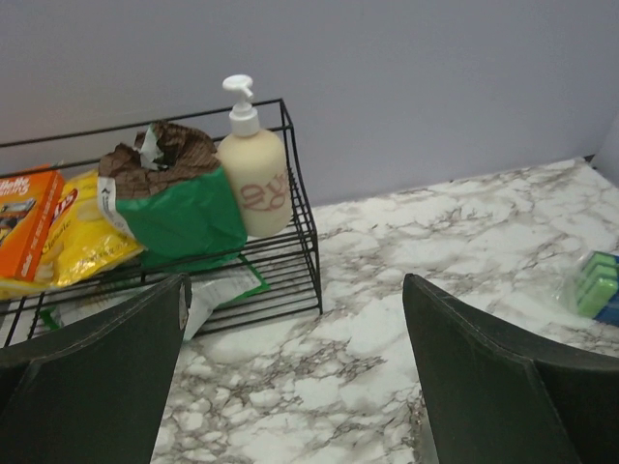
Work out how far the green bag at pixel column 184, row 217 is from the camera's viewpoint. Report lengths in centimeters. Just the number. 39.9
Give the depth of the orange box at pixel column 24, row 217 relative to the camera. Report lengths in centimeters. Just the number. 46.7
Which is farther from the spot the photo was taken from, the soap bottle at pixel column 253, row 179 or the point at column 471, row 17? point at column 471, row 17
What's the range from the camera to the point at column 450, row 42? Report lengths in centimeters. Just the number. 57.0
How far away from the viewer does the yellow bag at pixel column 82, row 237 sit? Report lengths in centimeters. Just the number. 42.8
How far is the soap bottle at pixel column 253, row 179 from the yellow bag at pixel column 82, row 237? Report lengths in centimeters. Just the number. 20.8
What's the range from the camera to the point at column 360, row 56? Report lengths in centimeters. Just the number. 55.7
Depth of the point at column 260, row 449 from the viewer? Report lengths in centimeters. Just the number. 44.3
